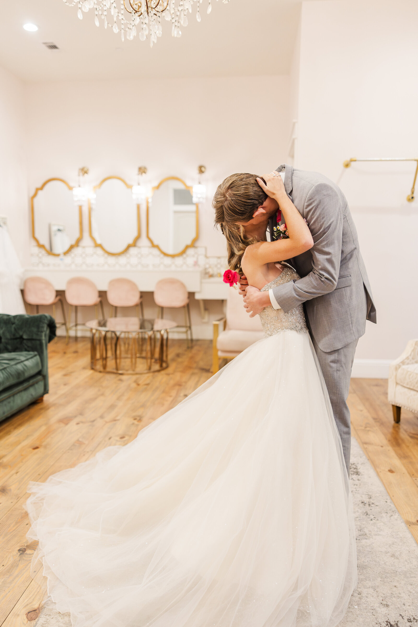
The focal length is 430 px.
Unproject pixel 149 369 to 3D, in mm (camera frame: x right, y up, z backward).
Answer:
(-604, -569, -4398)

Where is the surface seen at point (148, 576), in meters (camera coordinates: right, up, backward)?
(-0.19, -0.82, -1.35)

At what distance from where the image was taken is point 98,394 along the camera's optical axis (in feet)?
12.0

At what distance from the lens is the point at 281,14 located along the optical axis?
4.19 metres

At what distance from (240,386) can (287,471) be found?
355mm

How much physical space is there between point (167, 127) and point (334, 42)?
277 centimetres

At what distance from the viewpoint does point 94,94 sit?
6.13m

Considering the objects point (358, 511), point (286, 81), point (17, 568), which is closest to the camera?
point (17, 568)

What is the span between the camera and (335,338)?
1.65 m

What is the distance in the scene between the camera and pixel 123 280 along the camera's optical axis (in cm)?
567

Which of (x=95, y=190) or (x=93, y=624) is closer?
(x=93, y=624)

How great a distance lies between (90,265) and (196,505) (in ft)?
17.7

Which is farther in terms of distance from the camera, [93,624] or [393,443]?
[393,443]

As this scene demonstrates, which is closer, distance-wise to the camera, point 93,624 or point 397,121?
point 93,624

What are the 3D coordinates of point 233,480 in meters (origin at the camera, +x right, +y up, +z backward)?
(0.08, -0.55, -1.43)

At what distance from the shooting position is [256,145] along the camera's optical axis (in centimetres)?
596

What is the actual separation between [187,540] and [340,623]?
0.54m

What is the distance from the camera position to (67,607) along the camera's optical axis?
1347 mm

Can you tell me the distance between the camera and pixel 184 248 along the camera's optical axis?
6.19m

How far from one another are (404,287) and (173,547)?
11.4 ft

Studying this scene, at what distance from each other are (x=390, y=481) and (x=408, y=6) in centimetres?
397

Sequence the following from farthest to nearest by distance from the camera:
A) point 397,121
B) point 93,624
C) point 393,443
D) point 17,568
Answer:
point 397,121 > point 393,443 > point 17,568 > point 93,624

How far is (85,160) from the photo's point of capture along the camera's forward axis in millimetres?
6246
